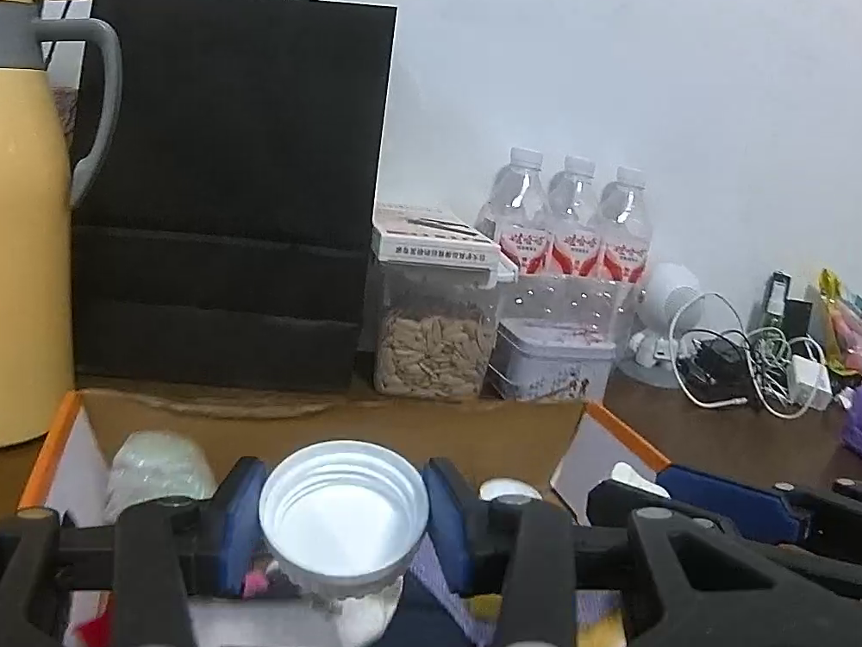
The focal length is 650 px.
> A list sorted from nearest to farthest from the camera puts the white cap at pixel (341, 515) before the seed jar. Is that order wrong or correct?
correct
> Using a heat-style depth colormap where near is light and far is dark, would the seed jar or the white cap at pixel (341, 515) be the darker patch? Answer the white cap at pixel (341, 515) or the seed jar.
the seed jar
